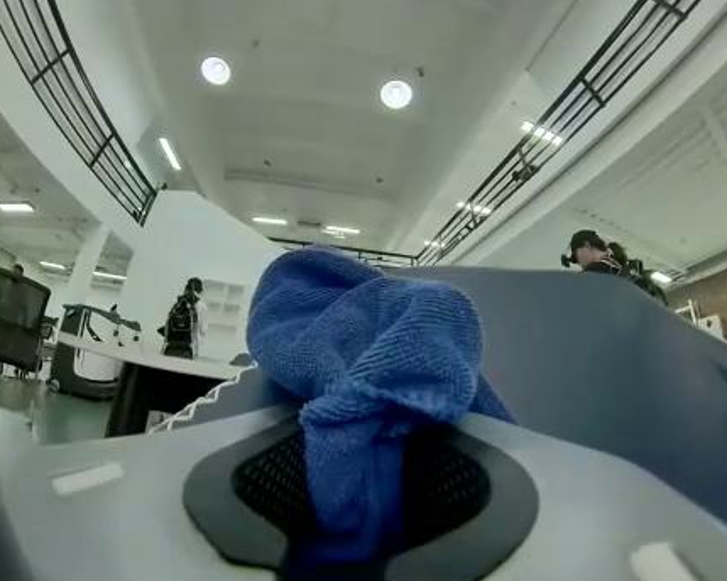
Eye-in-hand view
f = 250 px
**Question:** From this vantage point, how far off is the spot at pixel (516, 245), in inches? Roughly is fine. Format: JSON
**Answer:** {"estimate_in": 120}

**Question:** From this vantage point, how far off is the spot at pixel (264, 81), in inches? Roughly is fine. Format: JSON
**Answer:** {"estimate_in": 160}

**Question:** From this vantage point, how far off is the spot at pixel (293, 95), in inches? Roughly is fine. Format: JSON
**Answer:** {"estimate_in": 173}

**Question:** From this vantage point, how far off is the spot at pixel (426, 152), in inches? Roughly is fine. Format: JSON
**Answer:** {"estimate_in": 209}

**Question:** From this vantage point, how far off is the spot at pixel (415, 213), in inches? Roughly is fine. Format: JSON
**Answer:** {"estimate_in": 266}

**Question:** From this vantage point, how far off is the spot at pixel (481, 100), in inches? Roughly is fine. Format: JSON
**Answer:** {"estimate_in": 135}

